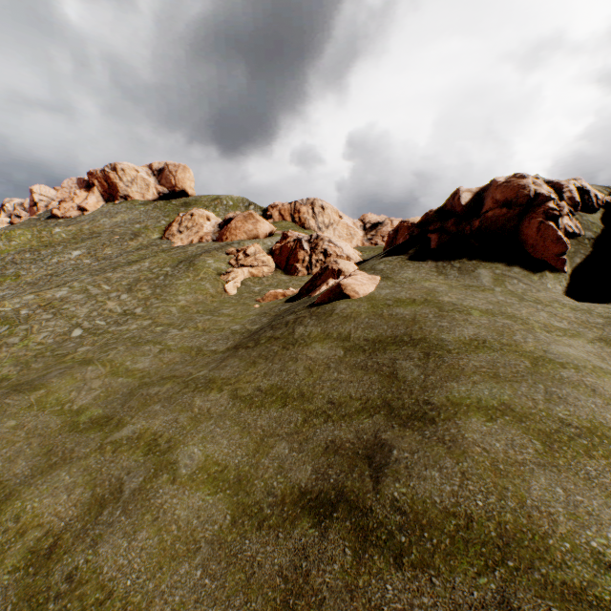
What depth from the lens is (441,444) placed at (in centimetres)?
701

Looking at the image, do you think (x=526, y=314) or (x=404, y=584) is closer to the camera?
(x=404, y=584)

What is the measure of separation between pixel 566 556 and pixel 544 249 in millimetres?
16772

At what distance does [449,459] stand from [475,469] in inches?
20.2

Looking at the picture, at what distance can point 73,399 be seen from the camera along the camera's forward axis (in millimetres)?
13641

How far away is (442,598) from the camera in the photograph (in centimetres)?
467

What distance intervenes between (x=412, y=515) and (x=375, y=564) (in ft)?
3.56

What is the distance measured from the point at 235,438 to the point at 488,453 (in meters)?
6.89

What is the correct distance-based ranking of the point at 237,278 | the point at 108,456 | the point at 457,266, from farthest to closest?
the point at 237,278 > the point at 457,266 > the point at 108,456

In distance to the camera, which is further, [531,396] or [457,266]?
[457,266]

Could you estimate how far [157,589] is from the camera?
6.02 metres

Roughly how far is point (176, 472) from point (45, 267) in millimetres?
49950

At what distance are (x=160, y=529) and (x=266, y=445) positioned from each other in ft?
10.3

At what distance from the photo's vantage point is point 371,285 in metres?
17.0

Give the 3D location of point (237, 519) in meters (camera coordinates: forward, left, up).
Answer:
(7.10, 1.59, -4.98)

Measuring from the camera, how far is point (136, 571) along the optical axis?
639cm

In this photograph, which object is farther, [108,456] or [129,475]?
[108,456]

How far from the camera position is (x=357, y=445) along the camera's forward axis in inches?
316

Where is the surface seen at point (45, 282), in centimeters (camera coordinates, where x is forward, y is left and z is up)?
(3791, 3228, 290)

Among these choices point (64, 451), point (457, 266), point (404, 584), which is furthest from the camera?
point (457, 266)

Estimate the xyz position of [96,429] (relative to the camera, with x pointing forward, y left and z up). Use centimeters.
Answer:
(1122, 766, -454)

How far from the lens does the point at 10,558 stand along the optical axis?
7152 millimetres

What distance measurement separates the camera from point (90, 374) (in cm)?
1582
